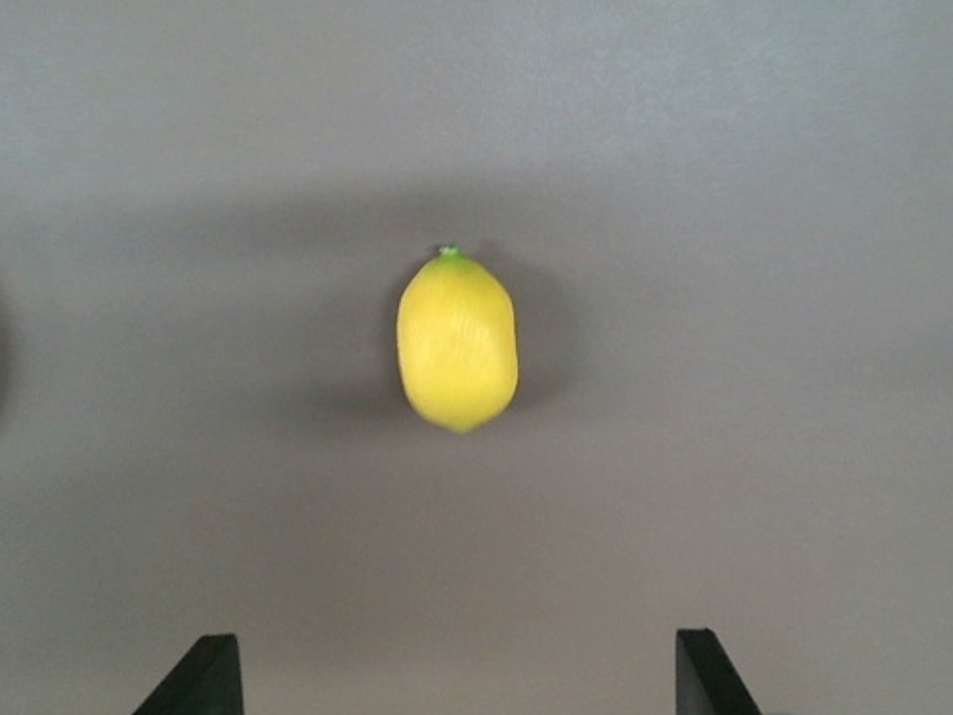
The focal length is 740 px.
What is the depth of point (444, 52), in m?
0.359
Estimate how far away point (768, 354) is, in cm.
39.6
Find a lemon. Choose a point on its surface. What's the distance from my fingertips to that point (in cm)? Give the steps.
Where the fingertips would meet: at (460, 641), depth: about 16.4 cm
Lemon: at (455, 310), depth: about 34.9 cm
Ahead = object depth - fingertip depth = 34.9 - 16.4 = 18.5 cm
Right of the fingertips: about -1.4 cm
Down from the fingertips: about -8.9 cm
Straight-line distance = sqrt(ahead^2 + right^2 + down^2) = sqrt(18.5^2 + (-1.4)^2 + (-8.9)^2) = 20.6 cm
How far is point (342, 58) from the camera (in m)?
0.362
